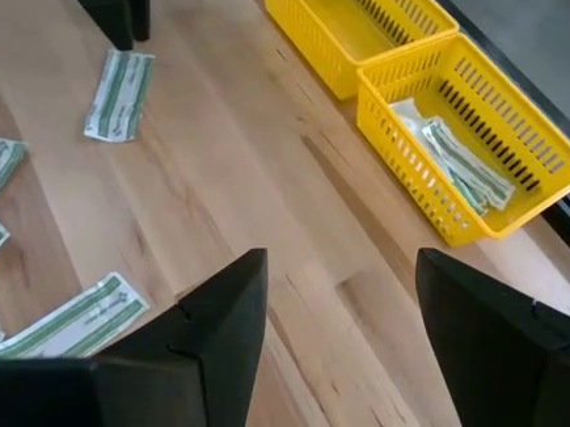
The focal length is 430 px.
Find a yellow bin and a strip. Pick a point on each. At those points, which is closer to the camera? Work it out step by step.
Yellow bin: pixel (438, 72), depth ≈ 36.5 cm
Strip: pixel (85, 322), depth ≈ 24.0 cm
Compare the depths: 24.0 < 36.5
Answer: strip
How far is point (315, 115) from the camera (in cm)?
34.9
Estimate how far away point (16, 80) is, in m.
0.31
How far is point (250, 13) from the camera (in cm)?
39.3
